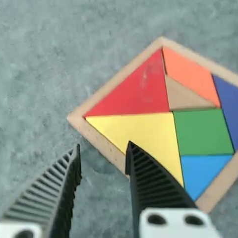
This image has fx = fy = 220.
I'd like to know which is nearer the camera: the light blue triangle at <202, 169> or the tan triangle at <182, 97>.
Answer:
The light blue triangle.
Quick one: is the green square at <202, 131> under 0.6 in wide?
Answer:
No.
distance camera the green square at <202, 131>
Answer:
Roughly 6.5 in.
need distance the yellow triangle at <144, 134> to the tray at <115, 81>
Answer:
Roughly 2.2 in.
Which would the camera see as farther away: the yellow triangle at <144, 134> or the tray at <115, 81>?
Answer:
The tray.
Say the depth of the red triangle at <137, 91>.
Answer:
Roughly 7.5 in.
